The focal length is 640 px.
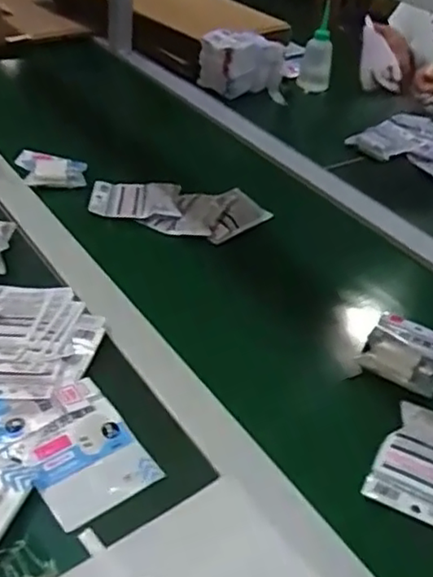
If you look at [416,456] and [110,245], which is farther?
[110,245]

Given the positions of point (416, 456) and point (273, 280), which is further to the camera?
point (273, 280)

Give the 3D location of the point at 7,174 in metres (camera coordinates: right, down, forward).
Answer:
(-0.313, -0.171, 0.958)

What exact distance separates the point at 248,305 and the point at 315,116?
0.553m

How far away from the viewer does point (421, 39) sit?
55.84 inches

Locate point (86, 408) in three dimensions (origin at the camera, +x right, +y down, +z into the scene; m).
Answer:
(-0.124, 0.114, 0.614)

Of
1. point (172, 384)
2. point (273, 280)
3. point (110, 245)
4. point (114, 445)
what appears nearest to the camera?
point (114, 445)

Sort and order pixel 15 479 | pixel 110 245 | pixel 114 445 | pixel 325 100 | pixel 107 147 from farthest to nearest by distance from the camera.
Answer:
1. pixel 107 147
2. pixel 325 100
3. pixel 110 245
4. pixel 114 445
5. pixel 15 479

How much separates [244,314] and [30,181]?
399 mm

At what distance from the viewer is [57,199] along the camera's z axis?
92.9 cm

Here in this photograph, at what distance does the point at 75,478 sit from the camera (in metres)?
0.560

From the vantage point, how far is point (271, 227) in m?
0.927

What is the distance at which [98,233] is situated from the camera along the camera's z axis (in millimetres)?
898

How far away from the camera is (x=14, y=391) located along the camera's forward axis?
0.606 m

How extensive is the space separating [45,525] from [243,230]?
0.503 meters

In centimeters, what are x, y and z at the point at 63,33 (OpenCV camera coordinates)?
(-34.6, -57.4, 143.5)

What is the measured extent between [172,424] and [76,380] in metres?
0.106

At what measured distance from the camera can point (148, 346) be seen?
0.709 meters

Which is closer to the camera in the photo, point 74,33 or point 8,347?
point 8,347

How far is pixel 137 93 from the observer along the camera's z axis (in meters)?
1.466

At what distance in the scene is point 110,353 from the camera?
2.245 ft

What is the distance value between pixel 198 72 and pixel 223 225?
546mm

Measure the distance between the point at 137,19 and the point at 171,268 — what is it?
2.404ft
